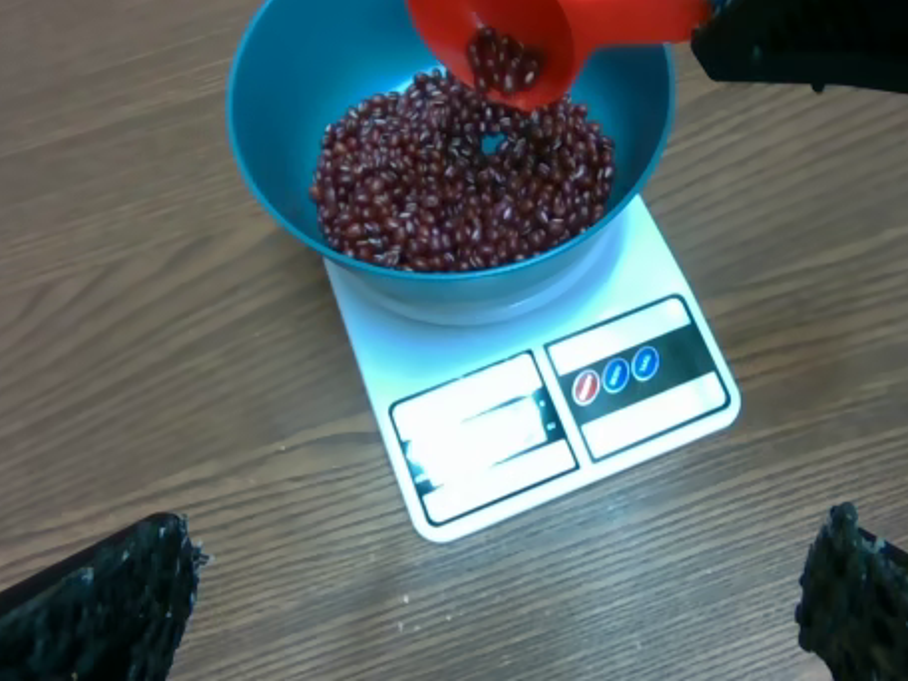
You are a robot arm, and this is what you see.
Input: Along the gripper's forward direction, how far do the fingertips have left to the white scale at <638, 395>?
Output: 17.2 centimetres
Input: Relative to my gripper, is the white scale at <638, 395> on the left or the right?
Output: Right
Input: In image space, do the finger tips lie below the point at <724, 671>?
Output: No
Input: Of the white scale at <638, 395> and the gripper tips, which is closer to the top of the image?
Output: The white scale at <638, 395>
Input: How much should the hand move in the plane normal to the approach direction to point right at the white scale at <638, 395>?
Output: 5.6 centimetres to the right, then 8.1 centimetres down
